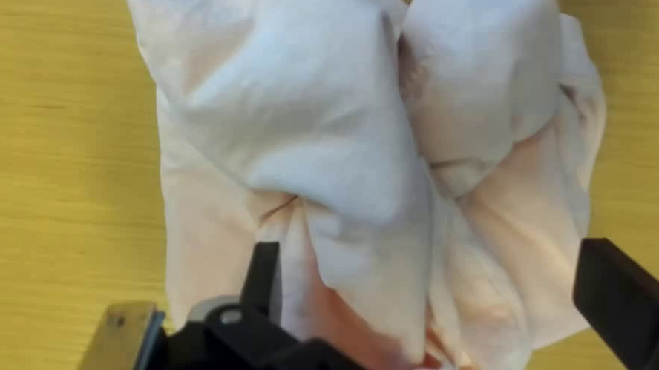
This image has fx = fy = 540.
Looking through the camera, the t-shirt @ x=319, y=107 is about 15cm away.
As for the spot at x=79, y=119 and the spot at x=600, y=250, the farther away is the spot at x=79, y=119.
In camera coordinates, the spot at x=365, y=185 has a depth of 15cm.
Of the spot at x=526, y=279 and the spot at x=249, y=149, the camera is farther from the spot at x=526, y=279.
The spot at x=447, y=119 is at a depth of 17cm.
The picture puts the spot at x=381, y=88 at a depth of 15cm.
